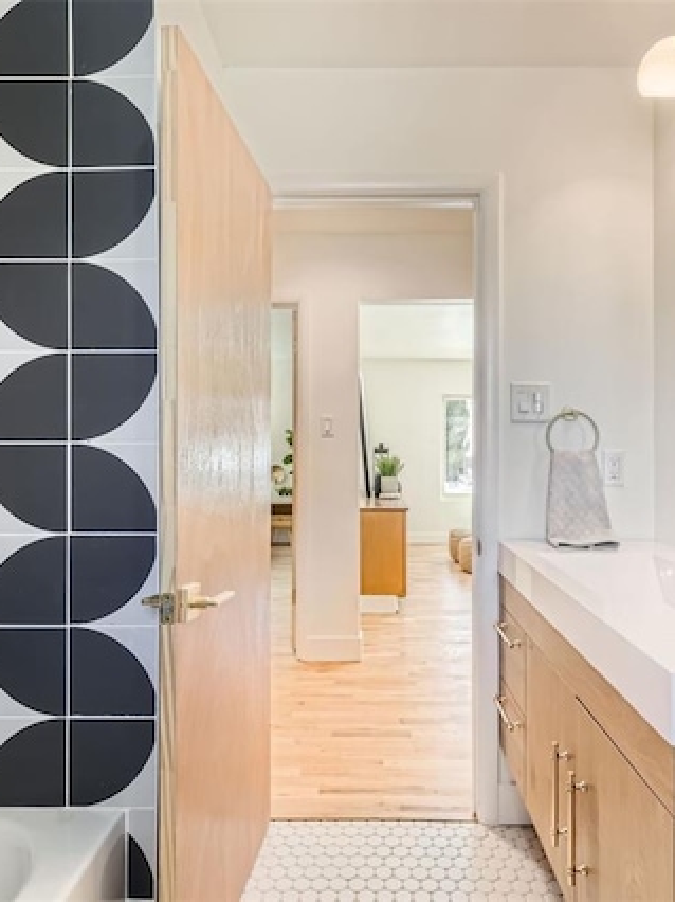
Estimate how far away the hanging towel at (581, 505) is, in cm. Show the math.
Opposite edges: (581, 450), (581, 548)
Real span ≈ 29.7 cm
Span in the image = 548 - 450 = 98 px
Focal length ≈ 640 px
Depth = focal length · real span / span in the image = 640 · 29.7 / 98 = 194.0 cm
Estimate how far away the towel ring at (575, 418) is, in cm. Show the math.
Opposite edges: (544, 431), (600, 431)
Real span ≈ 17.7 cm
Span in the image = 600 - 544 = 56 px
Depth = focal length · real span / span in the image = 640 · 17.7 / 56 = 202.3 cm
